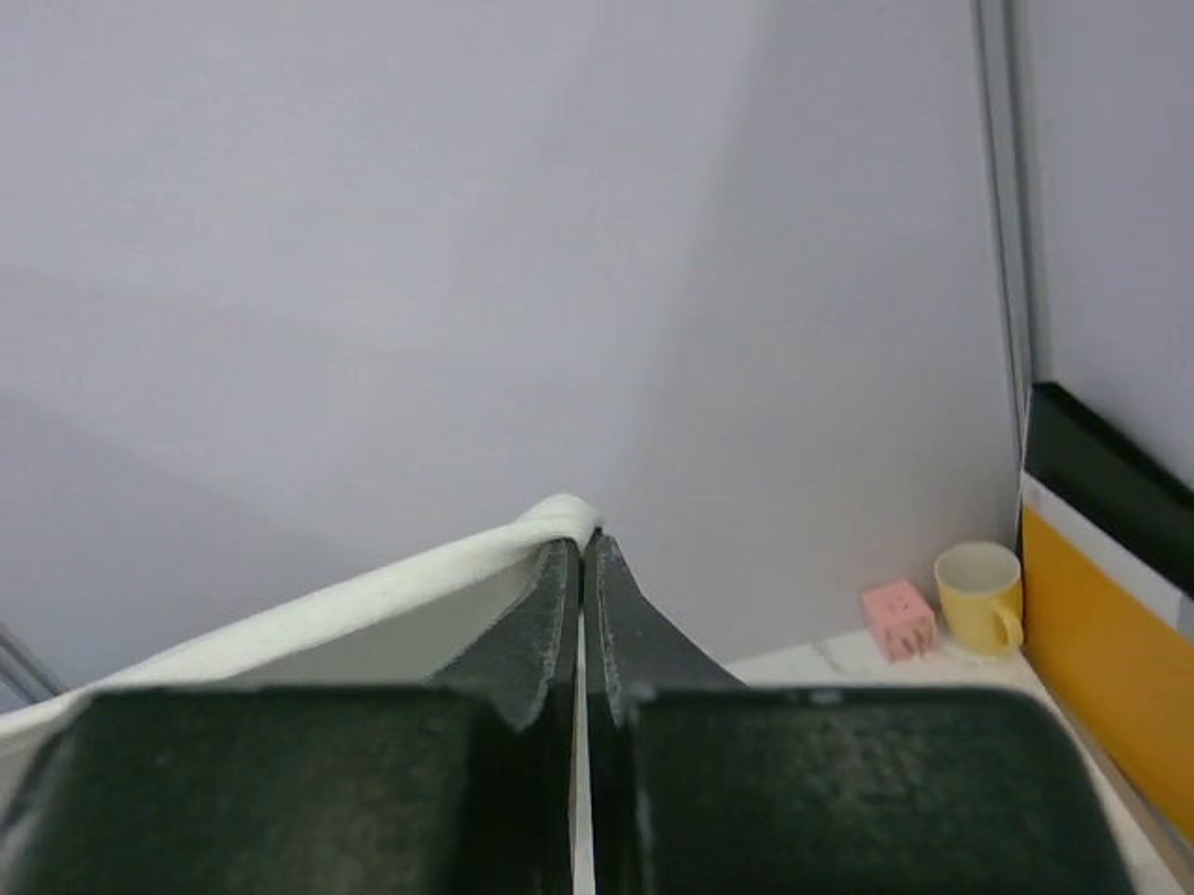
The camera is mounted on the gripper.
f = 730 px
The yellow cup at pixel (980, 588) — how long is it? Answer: 11.7 centimetres
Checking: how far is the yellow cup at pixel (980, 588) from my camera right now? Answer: 76.9 centimetres
